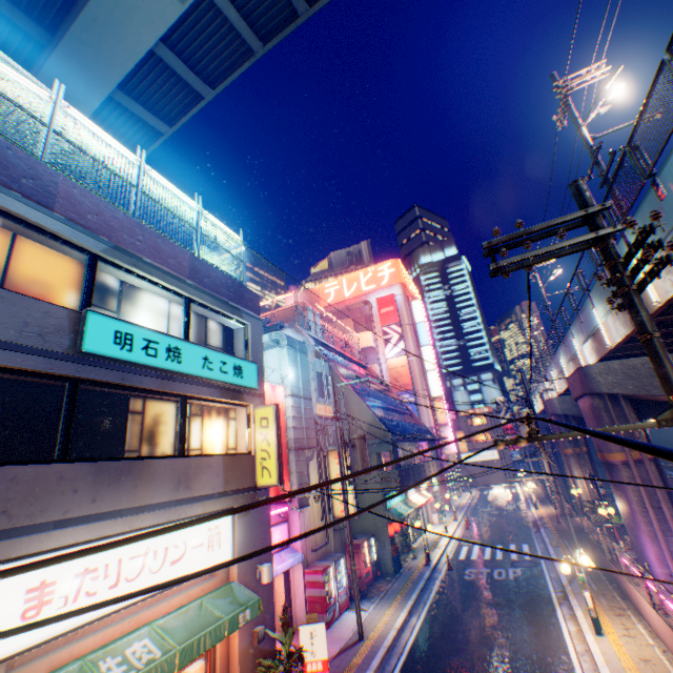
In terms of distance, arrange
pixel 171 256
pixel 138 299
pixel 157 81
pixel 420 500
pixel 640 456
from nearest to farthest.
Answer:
pixel 138 299, pixel 171 256, pixel 640 456, pixel 157 81, pixel 420 500

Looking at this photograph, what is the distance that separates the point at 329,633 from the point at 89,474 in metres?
12.0

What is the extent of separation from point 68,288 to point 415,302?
43688 mm

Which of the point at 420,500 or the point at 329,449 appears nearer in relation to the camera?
the point at 329,449

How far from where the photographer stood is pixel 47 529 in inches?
225

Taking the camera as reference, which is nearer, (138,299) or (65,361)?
(65,361)

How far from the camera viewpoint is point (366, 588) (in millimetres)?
16734

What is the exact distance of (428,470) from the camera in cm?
2836

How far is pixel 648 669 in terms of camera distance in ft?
29.8

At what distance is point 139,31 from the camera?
43.9 ft

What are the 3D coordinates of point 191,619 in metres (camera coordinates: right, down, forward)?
(-3.18, 6.24, 7.41)

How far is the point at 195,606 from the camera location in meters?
7.74

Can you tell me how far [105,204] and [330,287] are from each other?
4449 cm

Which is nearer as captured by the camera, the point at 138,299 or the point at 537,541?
the point at 138,299

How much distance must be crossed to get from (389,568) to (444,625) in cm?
642

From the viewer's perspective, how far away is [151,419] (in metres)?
8.64

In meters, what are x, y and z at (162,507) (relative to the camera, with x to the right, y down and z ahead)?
(-3.95, 3.88, 7.64)

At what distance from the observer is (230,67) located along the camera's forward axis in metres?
16.6

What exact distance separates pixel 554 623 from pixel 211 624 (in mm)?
12523

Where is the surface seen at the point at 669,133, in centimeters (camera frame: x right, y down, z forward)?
(720, -440, 728)

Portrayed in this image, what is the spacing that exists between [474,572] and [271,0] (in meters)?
29.2

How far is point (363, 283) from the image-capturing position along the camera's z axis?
49.9 m

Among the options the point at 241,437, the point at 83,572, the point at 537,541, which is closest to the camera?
the point at 83,572
